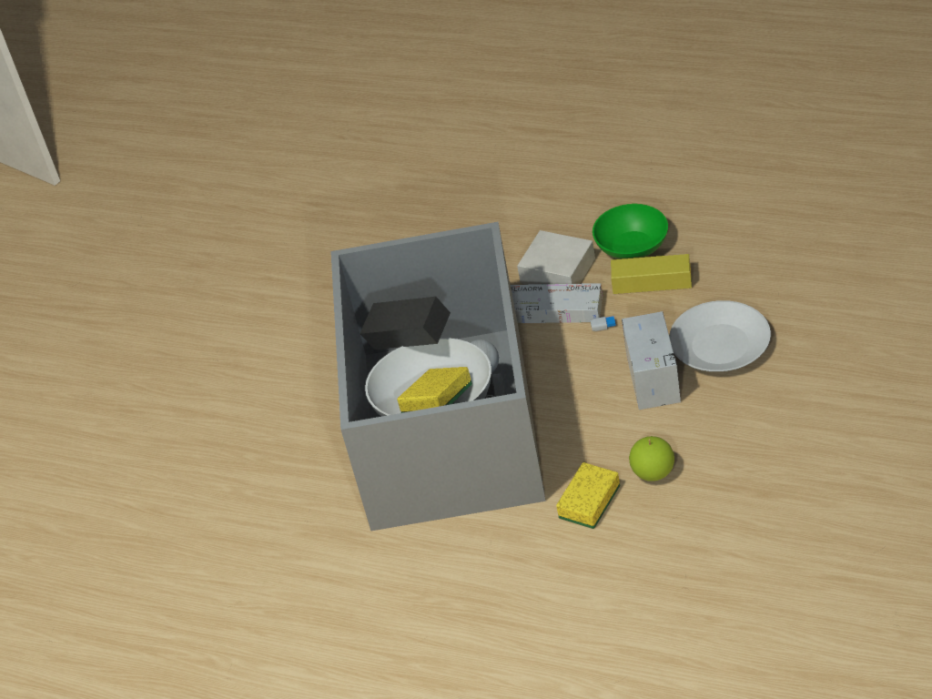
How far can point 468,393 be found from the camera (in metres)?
2.797

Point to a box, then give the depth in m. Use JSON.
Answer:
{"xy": [556, 259], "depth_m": 3.074}

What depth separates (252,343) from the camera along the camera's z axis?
310.6 centimetres

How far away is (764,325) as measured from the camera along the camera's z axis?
292.2 centimetres

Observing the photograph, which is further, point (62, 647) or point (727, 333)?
point (727, 333)

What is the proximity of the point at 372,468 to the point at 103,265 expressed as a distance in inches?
33.90

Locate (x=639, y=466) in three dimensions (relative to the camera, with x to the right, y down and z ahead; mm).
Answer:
(250, 168, 2727)

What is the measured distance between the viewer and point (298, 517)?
281.8 cm

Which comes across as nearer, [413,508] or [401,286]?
[413,508]

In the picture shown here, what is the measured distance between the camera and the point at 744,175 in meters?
3.214

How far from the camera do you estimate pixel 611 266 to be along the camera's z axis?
3050 mm

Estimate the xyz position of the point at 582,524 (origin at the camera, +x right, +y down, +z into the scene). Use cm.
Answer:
(16.7, 25.1, 271.9)

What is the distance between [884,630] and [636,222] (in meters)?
0.905

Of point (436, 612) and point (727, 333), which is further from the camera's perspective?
point (727, 333)

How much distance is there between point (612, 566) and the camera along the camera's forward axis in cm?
266.0

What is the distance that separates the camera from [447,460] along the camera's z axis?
2686 mm

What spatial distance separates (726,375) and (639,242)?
0.341m

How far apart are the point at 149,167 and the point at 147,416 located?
647 mm
